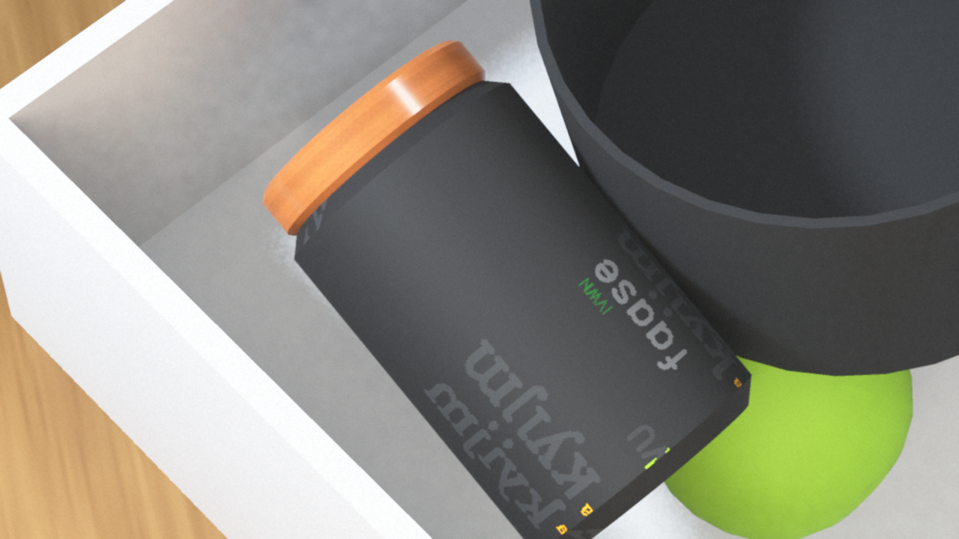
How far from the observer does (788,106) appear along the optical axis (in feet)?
2.78

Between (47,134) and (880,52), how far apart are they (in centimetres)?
25.6

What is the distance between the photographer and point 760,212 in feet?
2.73

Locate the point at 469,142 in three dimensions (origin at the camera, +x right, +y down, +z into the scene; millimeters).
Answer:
(-3, -35, 757)

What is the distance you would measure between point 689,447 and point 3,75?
0.33 m

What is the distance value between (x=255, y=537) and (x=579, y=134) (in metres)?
0.17

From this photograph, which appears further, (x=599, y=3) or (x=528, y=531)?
(x=599, y=3)

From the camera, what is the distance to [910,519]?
881 millimetres

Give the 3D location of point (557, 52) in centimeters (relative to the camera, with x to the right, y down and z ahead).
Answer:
(2.2, -6.3, 79.4)

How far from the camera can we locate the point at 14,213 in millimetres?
831

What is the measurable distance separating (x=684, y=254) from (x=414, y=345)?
0.08m

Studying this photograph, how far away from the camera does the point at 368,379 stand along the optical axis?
0.90 meters

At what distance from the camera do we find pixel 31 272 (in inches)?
33.78

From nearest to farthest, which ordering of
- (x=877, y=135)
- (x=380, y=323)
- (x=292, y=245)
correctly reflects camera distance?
(x=380, y=323) < (x=877, y=135) < (x=292, y=245)

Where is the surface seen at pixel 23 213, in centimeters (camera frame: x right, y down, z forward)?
(-13.6, -1.7, 82.4)

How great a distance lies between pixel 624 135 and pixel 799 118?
54 mm

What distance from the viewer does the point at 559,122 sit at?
3.128 feet

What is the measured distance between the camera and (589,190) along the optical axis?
0.78 metres

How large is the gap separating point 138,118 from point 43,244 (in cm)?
6.0

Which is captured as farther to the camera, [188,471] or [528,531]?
[188,471]

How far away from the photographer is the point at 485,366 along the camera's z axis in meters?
0.75

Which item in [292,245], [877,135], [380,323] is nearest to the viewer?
[380,323]
